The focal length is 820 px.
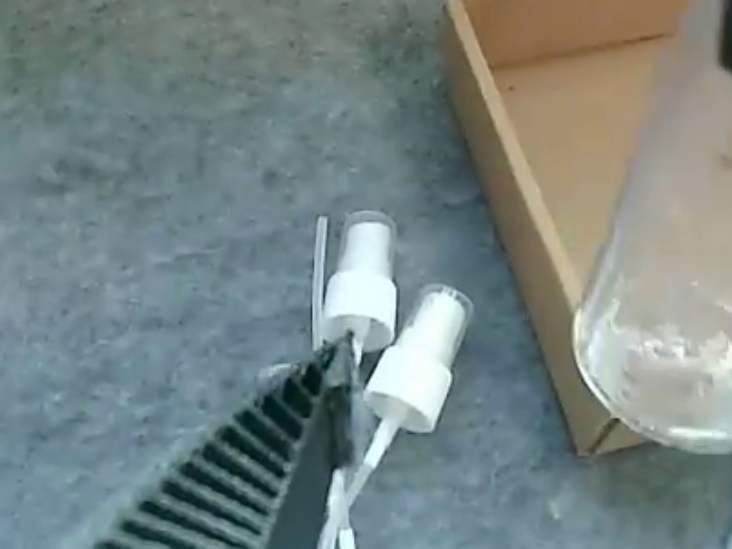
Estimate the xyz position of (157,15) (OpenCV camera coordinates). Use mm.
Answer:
(-83, -103, 324)

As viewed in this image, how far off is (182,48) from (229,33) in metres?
0.019

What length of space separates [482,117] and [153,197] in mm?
116

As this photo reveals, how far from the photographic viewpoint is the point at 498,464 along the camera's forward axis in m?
0.241

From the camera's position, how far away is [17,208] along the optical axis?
28.2 centimetres

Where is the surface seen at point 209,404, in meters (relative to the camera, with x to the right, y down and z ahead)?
(-0.047, 0.039, 0.249)

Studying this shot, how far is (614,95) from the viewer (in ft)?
0.993

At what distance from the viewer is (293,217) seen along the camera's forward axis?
11.03 inches

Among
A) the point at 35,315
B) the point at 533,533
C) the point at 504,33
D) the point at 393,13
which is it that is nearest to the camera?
the point at 533,533

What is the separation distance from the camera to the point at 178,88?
0.307 metres

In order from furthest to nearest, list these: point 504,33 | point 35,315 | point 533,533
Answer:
point 504,33 → point 35,315 → point 533,533

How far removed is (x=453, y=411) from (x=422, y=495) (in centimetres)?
2.7

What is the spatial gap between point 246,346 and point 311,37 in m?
0.132

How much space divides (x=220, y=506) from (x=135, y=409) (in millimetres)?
161

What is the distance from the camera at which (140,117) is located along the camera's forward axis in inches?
11.83

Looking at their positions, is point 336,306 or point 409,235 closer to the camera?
point 336,306

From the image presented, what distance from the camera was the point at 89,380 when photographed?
253mm

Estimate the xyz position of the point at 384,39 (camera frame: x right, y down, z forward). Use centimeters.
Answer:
(0.7, -9.2, 31.9)

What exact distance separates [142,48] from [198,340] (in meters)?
0.127

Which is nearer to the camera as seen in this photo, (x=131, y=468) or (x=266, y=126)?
(x=131, y=468)

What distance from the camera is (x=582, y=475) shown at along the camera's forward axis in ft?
0.785

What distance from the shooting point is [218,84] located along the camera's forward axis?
1.010ft
